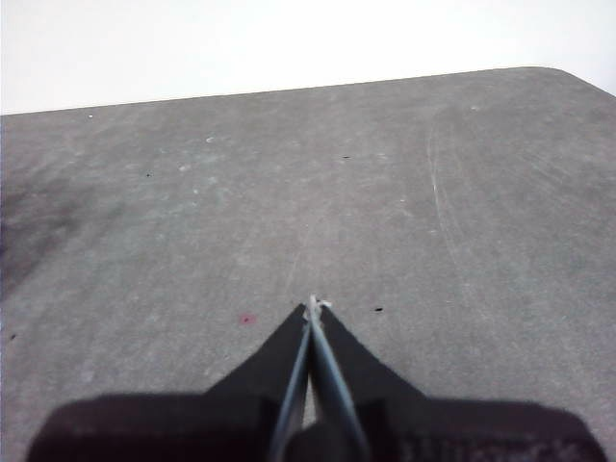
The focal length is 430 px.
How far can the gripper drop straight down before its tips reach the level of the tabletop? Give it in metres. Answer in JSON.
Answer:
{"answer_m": 0.119}
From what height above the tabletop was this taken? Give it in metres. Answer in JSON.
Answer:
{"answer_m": 0.213}
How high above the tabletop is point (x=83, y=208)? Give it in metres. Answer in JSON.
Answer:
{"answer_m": 0.000}
